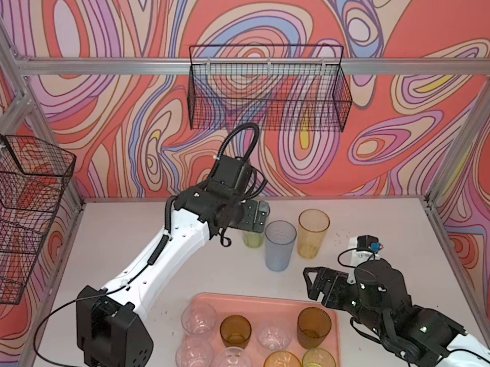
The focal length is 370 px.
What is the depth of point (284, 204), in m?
1.271
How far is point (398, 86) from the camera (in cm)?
98.7
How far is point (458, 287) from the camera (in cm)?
102.5
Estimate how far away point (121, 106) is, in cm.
101.4
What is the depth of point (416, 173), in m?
1.207
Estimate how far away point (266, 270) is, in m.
1.058
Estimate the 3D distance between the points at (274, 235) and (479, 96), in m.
0.658
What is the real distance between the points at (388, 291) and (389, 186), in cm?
80.2
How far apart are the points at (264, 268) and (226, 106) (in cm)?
46.5
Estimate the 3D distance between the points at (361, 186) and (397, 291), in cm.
75.8
